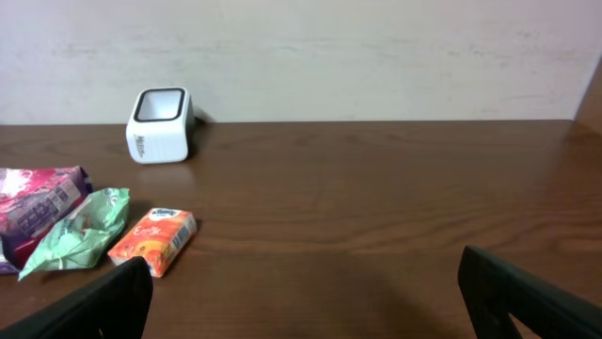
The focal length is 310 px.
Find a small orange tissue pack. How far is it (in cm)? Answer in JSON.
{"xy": [153, 241], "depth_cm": 29.5}
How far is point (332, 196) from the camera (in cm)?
40.5
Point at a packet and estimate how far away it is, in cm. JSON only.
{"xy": [70, 249], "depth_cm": 28.0}
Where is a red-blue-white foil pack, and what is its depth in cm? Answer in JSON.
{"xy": [42, 192], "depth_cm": 32.0}
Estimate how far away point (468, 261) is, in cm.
9.1
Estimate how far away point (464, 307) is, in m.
0.264
